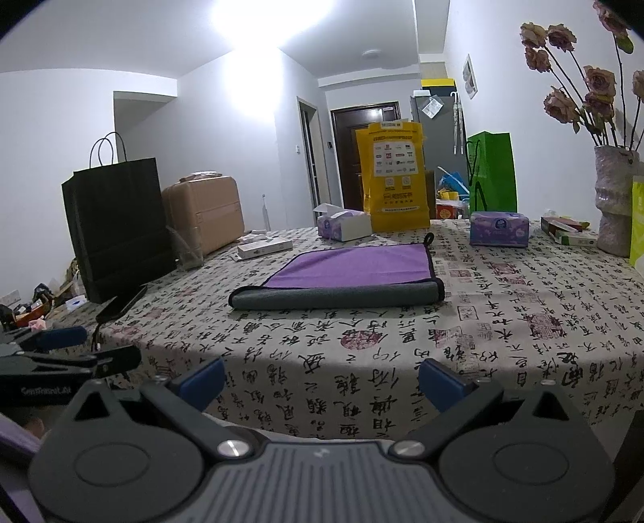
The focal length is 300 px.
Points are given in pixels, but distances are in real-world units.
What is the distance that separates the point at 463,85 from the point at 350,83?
2.606 metres

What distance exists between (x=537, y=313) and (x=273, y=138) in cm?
322.6

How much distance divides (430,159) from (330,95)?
103.32 inches

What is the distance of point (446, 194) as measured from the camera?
8.314ft

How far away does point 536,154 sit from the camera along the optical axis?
3.372ft

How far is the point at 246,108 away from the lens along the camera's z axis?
2.861 metres

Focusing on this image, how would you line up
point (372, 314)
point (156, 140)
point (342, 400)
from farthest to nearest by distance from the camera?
point (156, 140), point (372, 314), point (342, 400)

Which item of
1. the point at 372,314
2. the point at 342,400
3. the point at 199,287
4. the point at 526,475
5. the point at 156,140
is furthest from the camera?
the point at 156,140

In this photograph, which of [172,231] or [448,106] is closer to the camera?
[172,231]

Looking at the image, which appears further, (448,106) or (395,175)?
(448,106)

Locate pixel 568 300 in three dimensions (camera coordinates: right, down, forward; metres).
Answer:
(0.330, 0.014, 0.305)

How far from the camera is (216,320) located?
1.361ft

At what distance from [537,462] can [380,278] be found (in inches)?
17.14

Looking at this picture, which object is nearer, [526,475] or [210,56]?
[526,475]

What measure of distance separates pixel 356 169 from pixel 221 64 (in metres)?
2.876

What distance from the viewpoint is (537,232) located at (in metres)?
0.646

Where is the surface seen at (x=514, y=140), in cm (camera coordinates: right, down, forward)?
(108.3, -85.2, 129.3)

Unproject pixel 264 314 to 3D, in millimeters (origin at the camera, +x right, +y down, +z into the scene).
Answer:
(-83, 34, 411)

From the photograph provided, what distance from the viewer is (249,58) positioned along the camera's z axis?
8.618 ft

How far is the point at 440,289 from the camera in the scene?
0.356 m

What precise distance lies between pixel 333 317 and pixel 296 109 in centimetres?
385.9

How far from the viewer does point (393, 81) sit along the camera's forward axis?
13.099ft

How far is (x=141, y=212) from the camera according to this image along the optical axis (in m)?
0.644
